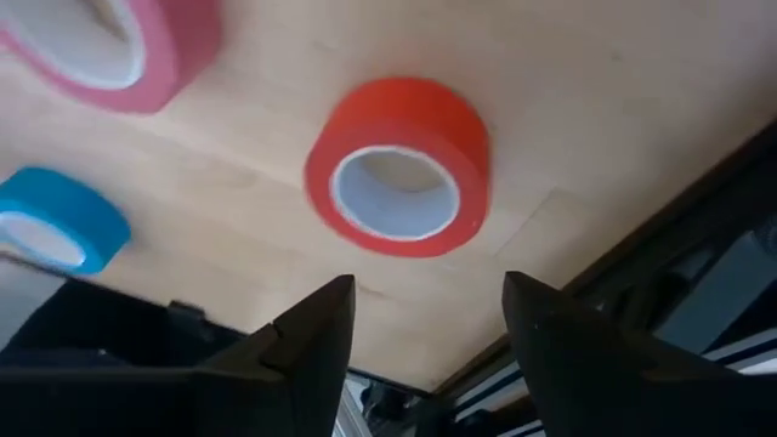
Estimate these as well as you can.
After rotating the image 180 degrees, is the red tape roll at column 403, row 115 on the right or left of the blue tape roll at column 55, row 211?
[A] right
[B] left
[B]

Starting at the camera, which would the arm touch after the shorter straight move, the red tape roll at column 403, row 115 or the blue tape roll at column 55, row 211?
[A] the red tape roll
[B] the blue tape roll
[A]

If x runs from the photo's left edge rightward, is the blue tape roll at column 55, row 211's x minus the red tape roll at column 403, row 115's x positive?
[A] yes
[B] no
[B]

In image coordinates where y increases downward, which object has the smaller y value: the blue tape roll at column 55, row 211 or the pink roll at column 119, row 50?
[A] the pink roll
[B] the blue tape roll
[A]

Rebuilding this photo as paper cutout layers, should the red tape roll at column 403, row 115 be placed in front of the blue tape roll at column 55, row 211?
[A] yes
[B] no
[A]

